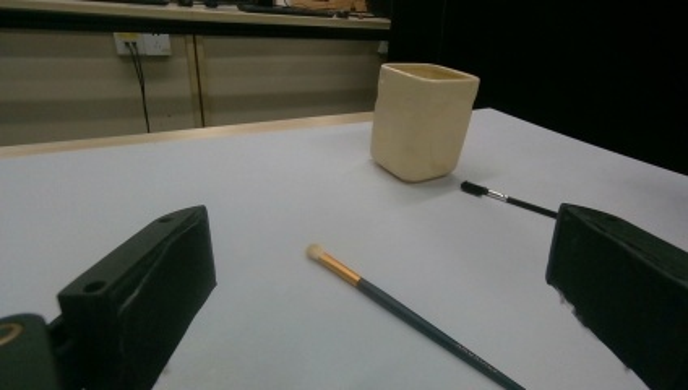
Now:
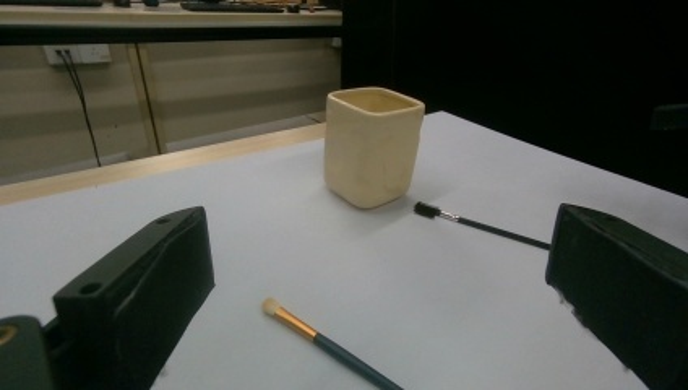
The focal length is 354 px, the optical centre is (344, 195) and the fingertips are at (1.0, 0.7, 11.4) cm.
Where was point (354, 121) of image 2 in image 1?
[408, 88]
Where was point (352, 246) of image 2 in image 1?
[397, 212]
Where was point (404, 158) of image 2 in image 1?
[455, 132]
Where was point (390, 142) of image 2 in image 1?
[442, 112]
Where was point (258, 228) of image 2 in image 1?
[303, 189]
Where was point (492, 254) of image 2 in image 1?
[543, 232]
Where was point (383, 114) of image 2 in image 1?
[439, 81]
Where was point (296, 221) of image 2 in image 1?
[341, 187]
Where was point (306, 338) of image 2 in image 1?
[350, 282]
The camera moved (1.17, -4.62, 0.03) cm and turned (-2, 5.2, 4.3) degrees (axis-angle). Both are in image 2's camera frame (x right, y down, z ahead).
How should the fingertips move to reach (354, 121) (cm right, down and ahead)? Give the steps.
Match in image 1: (408, 88)
Lens distortion: small
Without the rotation = (408, 88) rotated by (2, -5.2, -4.3) degrees = (367, 72)
Disparity in y = 72 - 121 = -49 px
Pixels from centre = 72 - 195 = -123 px
Depth = (focal length * move down - pixels from centre * move ahead) / disparity = (354 * (-4.62) - (-123) * 0.03) / (-49) = (-1635.48 - (-3.69)) / (-49) = -1631.79 / (-49) = 33.3 cm
Right of the camera = (x - centre x) * depth / focal length = (354 - 344) * 33.3 / 354 = 0.9 cm
Down from the camera = (y - centre y) * depth / focal length = (121 - 195) * 33.3 / 354 = -7.0 cm
From the fingertips = (right, down, depth) - fingertips = (0.9, -7.0, 33.3) - (1.0, 0.7, 11.4) = (-0.1, -7.7, 21.9) cm
Is that point where the fingertips would close? no
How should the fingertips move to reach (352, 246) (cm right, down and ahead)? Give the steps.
Match in image 1: (397, 212)
Lens distortion: small
Without the rotation = (397, 212) rotated by (2, -5.2, -4.3) degrees = (365, 197)
Disparity in y = 197 - 246 = -49 px
Pixels from centre = 197 - 195 = 2 px
Depth = (focal length * move down - pixels from centre * move ahead) / disparity = (354 * (-4.62) - 2 * 0.03) / (-49) = (-1635.48 - 0.06) / (-49) = -1635.54 / (-49) = 33.4 cm
Right of the camera = (x - centre x) * depth / focal length = (352 - 344) * 33.4 / 354 = 0.8 cm
Down from the camera = (y - centre y) * depth / focal length = (246 - 195) * 33.4 / 354 = 4.8 cm
From the fingertips = (right, down, depth) - fingertips = (0.8, 4.8, 33.4) - (1.0, 0.7, 11.4) = (-0.2, 4.1, 22.0) cm
Is that point where the fingertips would close? no
